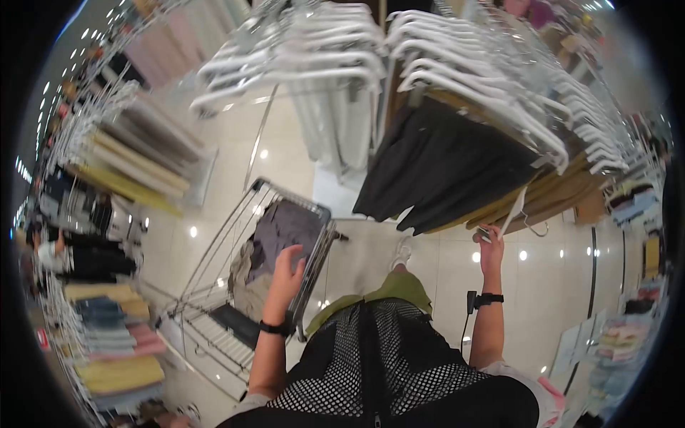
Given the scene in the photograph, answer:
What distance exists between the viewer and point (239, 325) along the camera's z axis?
796 mm

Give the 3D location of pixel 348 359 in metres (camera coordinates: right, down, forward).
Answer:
(0.003, 0.235, 0.289)

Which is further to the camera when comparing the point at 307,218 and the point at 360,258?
the point at 360,258

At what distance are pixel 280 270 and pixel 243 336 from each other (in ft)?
1.794

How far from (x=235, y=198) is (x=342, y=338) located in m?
1.637

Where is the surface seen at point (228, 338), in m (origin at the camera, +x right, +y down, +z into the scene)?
(-0.482, 0.522, 0.692)

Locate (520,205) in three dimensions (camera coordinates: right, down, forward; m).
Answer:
(0.434, -0.012, 0.420)

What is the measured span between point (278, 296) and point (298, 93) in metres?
0.775

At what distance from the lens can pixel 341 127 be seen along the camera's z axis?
1.057 metres

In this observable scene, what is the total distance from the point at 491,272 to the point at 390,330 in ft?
1.245

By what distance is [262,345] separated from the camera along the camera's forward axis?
1.302 feet

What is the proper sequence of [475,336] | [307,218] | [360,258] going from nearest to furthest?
[475,336]
[307,218]
[360,258]

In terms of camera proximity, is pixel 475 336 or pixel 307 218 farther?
pixel 307 218

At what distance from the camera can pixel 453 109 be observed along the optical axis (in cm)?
34.0

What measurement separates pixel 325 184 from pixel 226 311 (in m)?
1.071

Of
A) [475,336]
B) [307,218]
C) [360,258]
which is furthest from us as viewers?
[360,258]

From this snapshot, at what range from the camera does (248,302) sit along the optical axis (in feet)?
2.854

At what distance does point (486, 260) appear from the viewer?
0.552 metres

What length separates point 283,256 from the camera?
515 millimetres

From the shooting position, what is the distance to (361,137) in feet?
3.695

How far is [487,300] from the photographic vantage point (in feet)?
1.584

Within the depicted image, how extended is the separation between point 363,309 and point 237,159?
176.7cm
